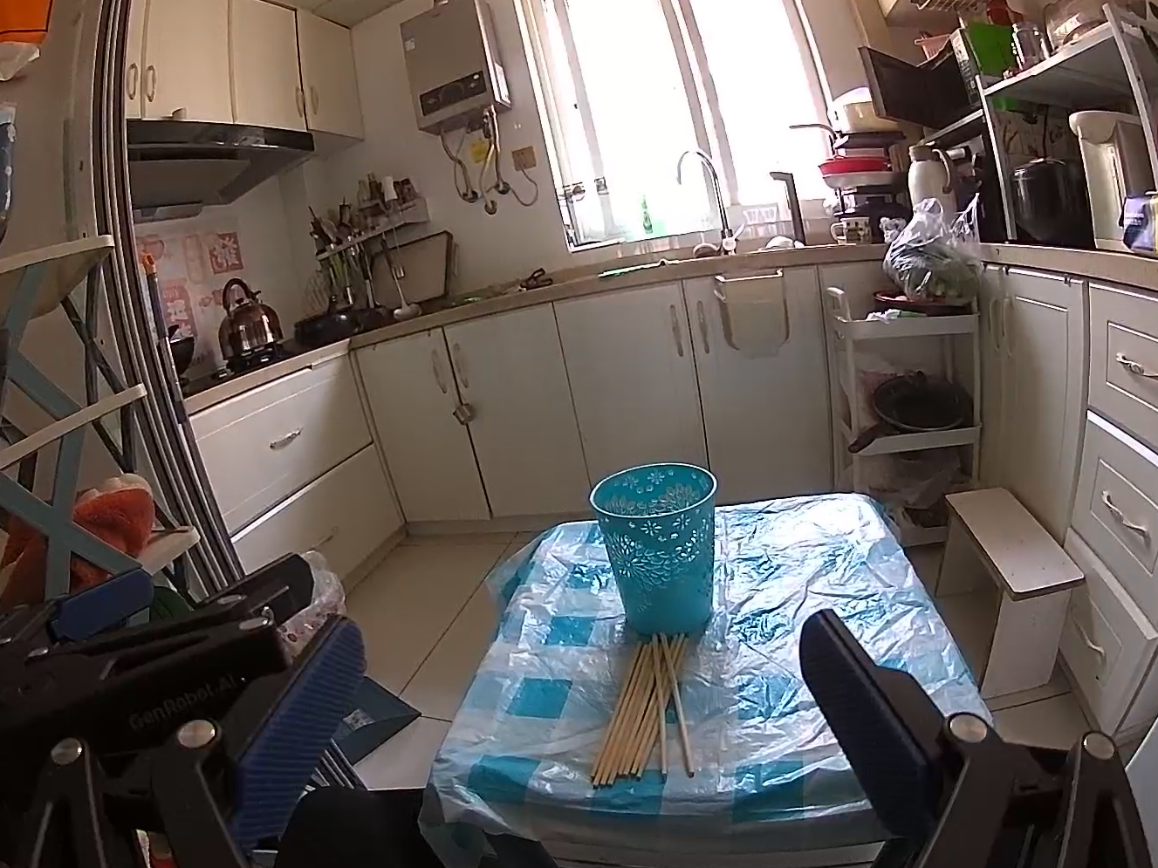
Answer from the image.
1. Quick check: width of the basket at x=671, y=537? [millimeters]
approx. 109 mm
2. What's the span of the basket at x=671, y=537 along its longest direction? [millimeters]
approx. 192 mm
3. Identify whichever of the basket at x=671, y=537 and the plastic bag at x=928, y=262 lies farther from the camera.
the plastic bag
